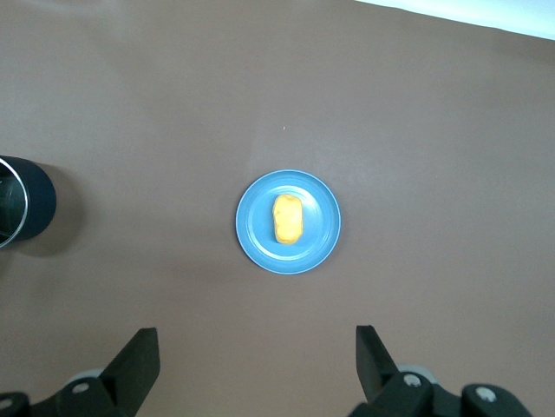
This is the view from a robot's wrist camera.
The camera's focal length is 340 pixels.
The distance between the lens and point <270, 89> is 25 inches.
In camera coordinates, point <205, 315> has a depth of 26 inches.
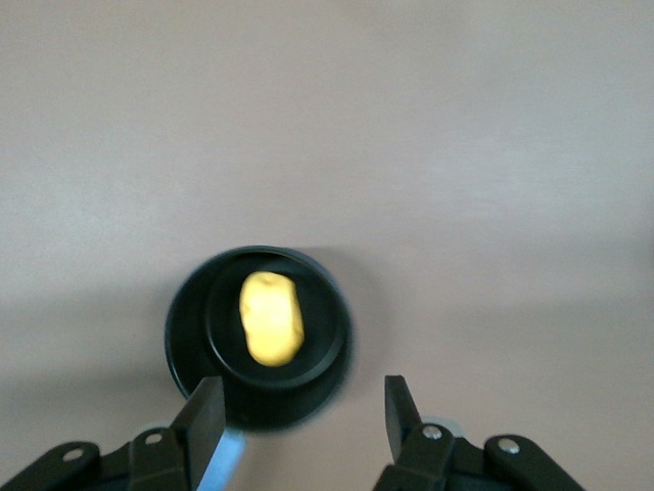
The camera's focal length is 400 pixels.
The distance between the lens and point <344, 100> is 16 inches.
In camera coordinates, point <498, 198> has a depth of 16 inches.
